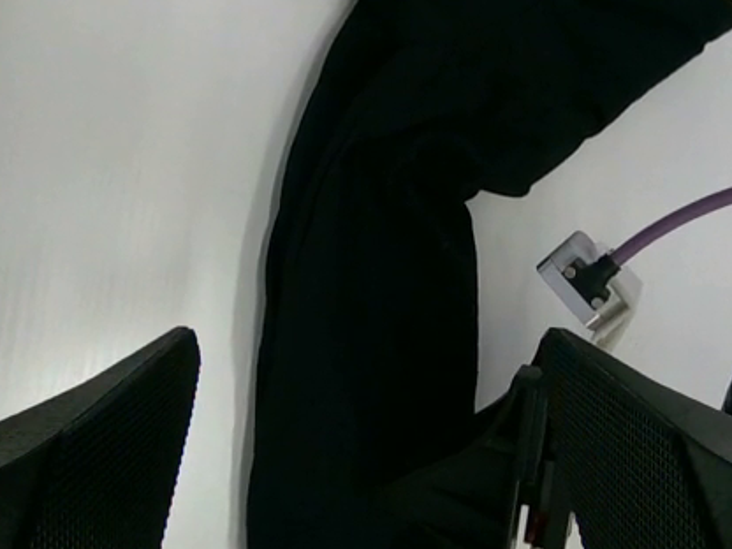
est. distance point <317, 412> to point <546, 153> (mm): 211
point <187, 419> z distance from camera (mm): 142
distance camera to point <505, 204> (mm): 441
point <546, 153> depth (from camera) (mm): 429
